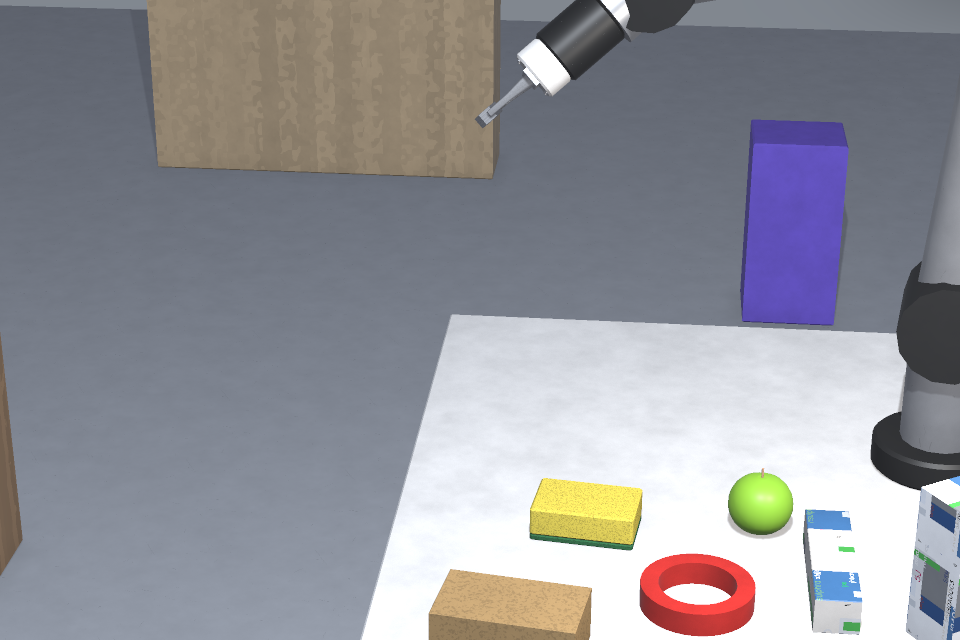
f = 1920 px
Of the point at <694, 239> and the point at <453, 620>, nearest the camera position is the point at <453, 620>.
The z-distance from the camera to the box seen at <832, 572> is 184 centimetres.
Looking at the point at <569, 338> and the point at <951, 231>, what sits nearer the lens is the point at <951, 231>.
The distance from the camera to the sponge seen at <586, 514> is 195 centimetres.
